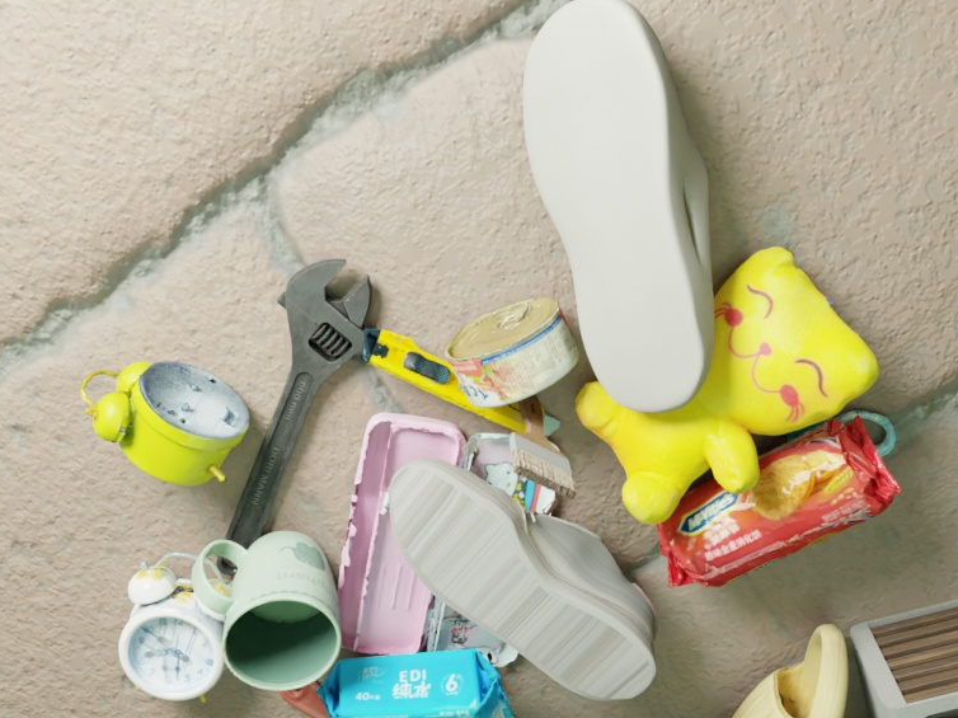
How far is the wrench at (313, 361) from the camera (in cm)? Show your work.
Edges: (314, 263), (250, 545)
Physical size across the view ≈ 21.3 cm
Size in the image = √((314 − 250)² + (545 − 263)²) = 289 px
Focal length ≈ 1170 px
Depth = focal length × physical size / size in the image = 1170 × 21.3 / 289 = 86.2 cm
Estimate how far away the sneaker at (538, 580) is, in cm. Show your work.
Edges: (391, 479), (656, 666)
Physical size across the view ≈ 23.7 cm
Size in the image = √((656 − 391)² + (666 − 479)²) = 324 px
Depth = focal length × physical size / size in the image = 1170 × 23.7 / 324 = 85.6 cm
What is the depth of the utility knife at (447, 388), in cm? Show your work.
Edges: (365, 339), (554, 432)
Physical size across the view ≈ 15.2 cm
Size in the image = √((554 − 365)² + (432 − 339)²) = 211 px
Depth = focal length × physical size / size in the image = 1170 × 15.2 / 211 = 84.3 cm
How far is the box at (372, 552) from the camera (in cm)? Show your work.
Edges: (439, 419), (397, 654)
Physical size across the view ≈ 18.2 cm
Size in the image = √((439 − 397)² + (654 − 419)²) = 239 px
Depth = focal length × physical size / size in the image = 1170 × 18.2 / 239 = 89.1 cm
